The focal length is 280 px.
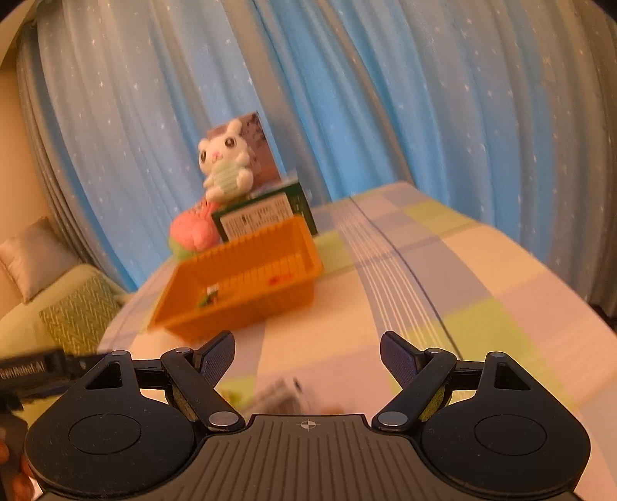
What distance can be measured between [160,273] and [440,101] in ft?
3.16

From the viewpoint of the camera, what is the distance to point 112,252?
1298 mm

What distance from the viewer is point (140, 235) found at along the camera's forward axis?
121.5cm

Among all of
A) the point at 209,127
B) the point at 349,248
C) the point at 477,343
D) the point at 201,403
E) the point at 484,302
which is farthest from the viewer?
the point at 209,127

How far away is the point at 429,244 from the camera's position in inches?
17.10

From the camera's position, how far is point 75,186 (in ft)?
3.66

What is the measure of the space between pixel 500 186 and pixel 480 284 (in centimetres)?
65.5

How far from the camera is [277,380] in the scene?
0.30 m

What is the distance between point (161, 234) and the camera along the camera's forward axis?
1.17 meters

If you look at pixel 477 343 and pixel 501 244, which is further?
pixel 501 244

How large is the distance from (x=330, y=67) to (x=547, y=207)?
2.830 ft

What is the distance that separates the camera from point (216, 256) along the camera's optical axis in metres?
0.54

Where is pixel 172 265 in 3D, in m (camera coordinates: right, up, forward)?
(-0.403, 0.003, 0.797)

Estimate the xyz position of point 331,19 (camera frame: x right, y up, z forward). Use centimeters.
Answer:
(6.5, 66.5, 56.5)

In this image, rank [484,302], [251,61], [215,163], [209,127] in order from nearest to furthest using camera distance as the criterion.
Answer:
[484,302]
[215,163]
[251,61]
[209,127]

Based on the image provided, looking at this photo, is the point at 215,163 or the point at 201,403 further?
the point at 215,163

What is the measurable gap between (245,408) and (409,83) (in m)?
0.86

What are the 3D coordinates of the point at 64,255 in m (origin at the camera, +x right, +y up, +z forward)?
(-1.322, 0.058, 1.163)

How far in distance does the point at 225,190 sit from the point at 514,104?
869 millimetres

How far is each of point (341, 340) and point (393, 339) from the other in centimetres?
21.8

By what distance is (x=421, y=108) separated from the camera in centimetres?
71.3

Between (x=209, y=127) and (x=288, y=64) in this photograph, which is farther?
(x=209, y=127)

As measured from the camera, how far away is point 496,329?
0.25m
